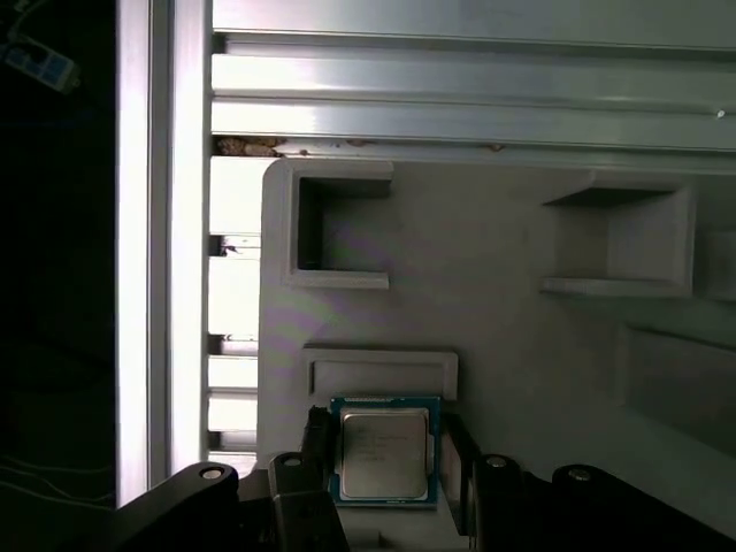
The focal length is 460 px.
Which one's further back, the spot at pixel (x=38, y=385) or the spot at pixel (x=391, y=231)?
spot at pixel (x=38, y=385)
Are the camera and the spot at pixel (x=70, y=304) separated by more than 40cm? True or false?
true
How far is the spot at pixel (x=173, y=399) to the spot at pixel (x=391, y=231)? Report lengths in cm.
11.2
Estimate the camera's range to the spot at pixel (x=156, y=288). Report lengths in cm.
18.4
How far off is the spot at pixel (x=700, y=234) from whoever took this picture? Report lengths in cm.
17.7
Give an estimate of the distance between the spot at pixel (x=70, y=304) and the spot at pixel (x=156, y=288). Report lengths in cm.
100.3
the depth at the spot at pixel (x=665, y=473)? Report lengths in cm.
18.1
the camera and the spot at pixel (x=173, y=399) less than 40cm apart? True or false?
true
